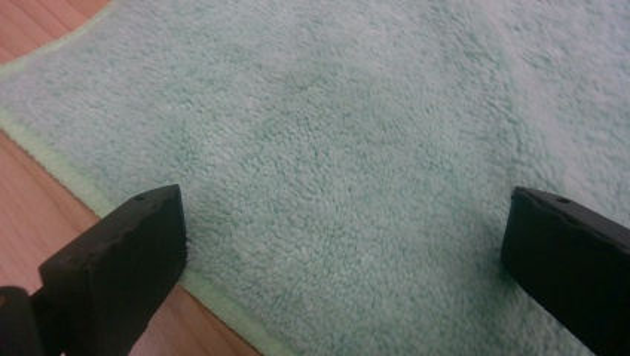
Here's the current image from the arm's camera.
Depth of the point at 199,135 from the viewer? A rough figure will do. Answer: 11 cm
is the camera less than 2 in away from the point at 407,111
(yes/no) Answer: No
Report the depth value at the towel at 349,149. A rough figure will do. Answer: 10 cm
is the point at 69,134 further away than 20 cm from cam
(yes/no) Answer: No
